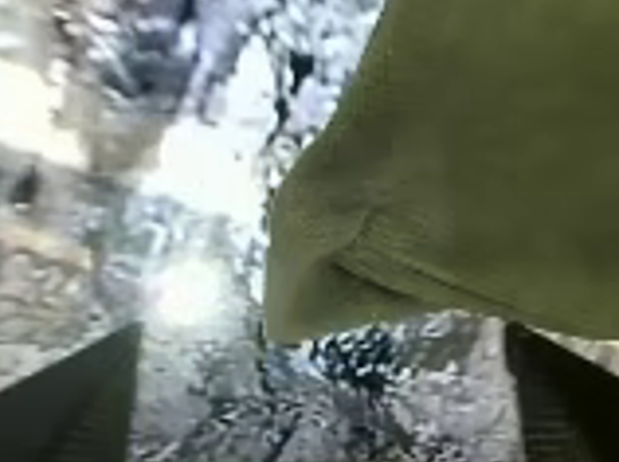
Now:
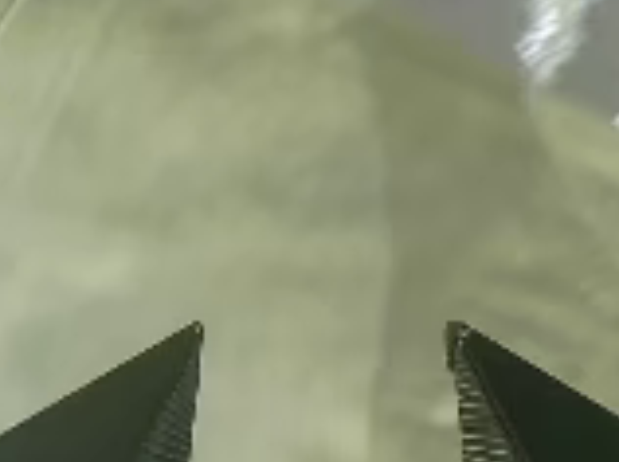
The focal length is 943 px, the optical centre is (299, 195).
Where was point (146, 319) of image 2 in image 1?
out of view
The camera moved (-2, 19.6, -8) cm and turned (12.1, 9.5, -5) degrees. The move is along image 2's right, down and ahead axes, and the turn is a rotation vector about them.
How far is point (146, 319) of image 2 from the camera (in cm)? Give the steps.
Match in image 1: out of view, so can't triangulate
Depth ~ 32.0 cm
